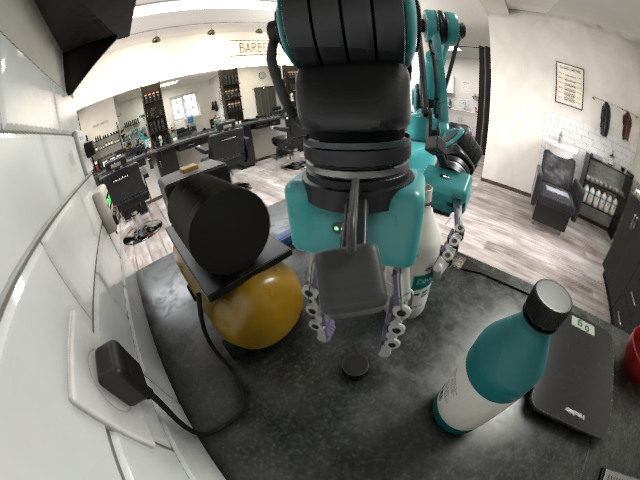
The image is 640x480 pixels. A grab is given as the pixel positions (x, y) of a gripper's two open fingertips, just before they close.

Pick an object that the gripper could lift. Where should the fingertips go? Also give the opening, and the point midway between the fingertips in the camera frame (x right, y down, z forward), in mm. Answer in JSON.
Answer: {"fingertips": [[505, 291], [556, 369]], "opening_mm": 77, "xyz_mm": [149, 62, 120]}

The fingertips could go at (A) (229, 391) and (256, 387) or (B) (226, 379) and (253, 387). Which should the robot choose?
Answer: A

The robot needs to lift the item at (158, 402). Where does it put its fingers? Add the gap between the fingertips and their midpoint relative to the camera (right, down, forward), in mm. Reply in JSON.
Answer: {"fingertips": [[230, 391], [254, 393]], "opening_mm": 34, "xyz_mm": [-99, 195, 262]}

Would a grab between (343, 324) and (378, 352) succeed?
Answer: No

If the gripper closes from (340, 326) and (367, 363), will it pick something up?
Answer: No

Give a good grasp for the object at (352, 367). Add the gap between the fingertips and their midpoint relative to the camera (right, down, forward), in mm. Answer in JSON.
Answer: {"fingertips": [[334, 368], [376, 370]], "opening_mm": 54, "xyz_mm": [45, 166, 282]}

